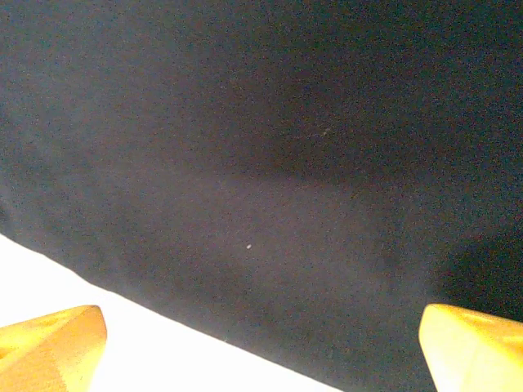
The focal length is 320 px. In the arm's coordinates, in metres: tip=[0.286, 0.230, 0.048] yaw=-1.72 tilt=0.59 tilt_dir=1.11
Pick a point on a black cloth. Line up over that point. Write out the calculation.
Black cloth: at (279, 175)
Spot straight below the gripper: (315, 268)
Gap right in the image ≈ -0.016 m
Gap up in the image ≈ 0.035 m
Image right, in the arm's axes = (cos(yaw), sin(yaw)) = (cos(-1.72), sin(-1.72)) = (-0.149, -0.989)
Image up, in the arm's axes = (-sin(yaw), cos(yaw)) = (0.989, -0.149)
Move = gap right × image right + gap up × image up = -0.016 × (-0.149, -0.989) + 0.035 × (0.989, -0.149) = (0.037, 0.011) m
Goal = tip + move = (0.286, 0.230) + (0.037, 0.011) = (0.323, 0.241) m
Distance to move = √(0.037² + 0.011²) = 0.039 m
Already lined up (within 0.02 m)? 0.039 ≥ 0.02, so no
